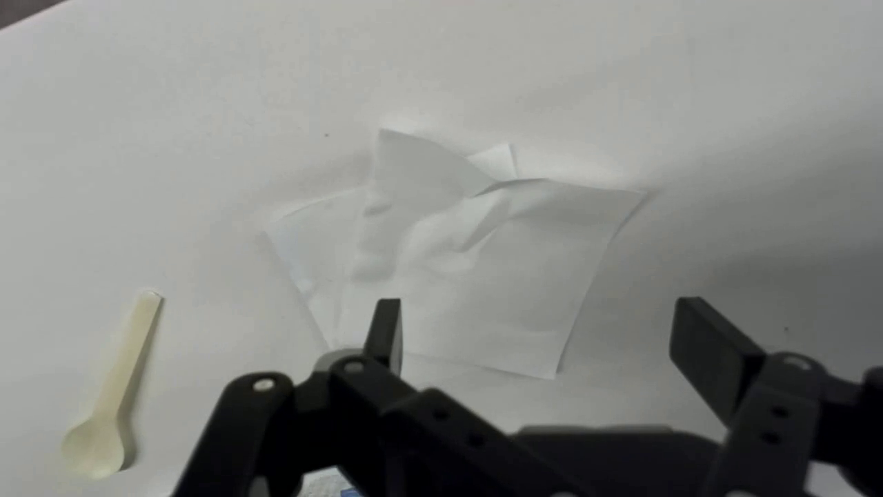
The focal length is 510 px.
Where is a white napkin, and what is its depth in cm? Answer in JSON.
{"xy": [479, 244], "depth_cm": 25.3}
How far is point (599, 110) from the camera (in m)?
0.224
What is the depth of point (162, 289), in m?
0.263
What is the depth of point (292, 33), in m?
0.207
